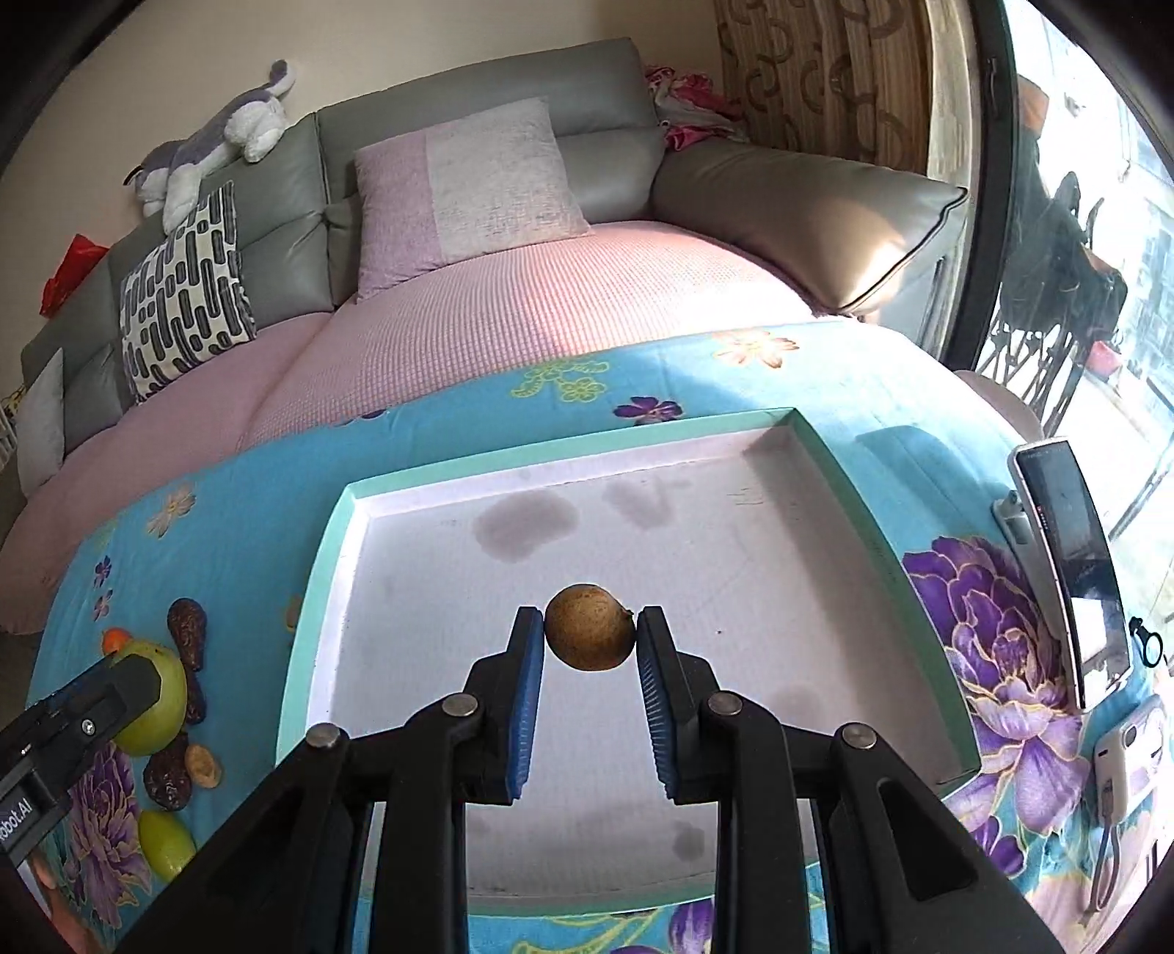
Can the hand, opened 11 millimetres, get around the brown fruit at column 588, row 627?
No
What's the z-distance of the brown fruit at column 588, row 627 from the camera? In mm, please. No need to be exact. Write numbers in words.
One hundred eighteen millimetres
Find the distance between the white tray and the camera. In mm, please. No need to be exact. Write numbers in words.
Two hundred thirty-seven millimetres
